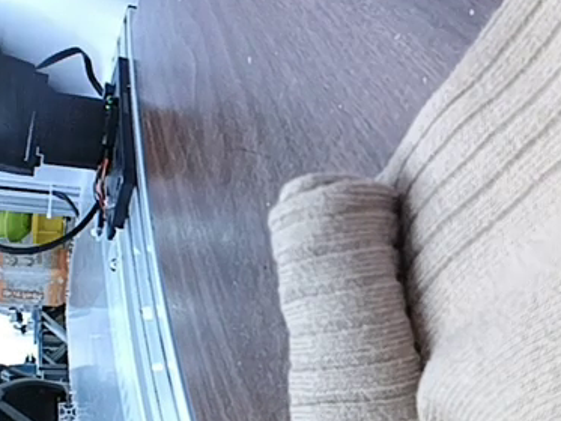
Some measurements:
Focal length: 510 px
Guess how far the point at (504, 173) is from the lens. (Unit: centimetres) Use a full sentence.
The distance from the camera to the point at (504, 173) is 7.6 centimetres.
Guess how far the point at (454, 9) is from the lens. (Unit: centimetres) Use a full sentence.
The distance from the camera to the point at (454, 9) is 9.6 centimetres.
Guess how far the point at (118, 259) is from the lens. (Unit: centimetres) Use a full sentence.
The distance from the camera to the point at (118, 259) is 37.5 centimetres.
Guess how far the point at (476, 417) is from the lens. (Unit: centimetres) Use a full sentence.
The distance from the camera to the point at (476, 417) is 6.3 centimetres.
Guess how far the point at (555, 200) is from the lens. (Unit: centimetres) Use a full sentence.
The distance from the camera to the point at (555, 200) is 6.7 centimetres.
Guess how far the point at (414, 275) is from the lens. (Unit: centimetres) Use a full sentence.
The distance from the camera to the point at (414, 275) is 8.9 centimetres.
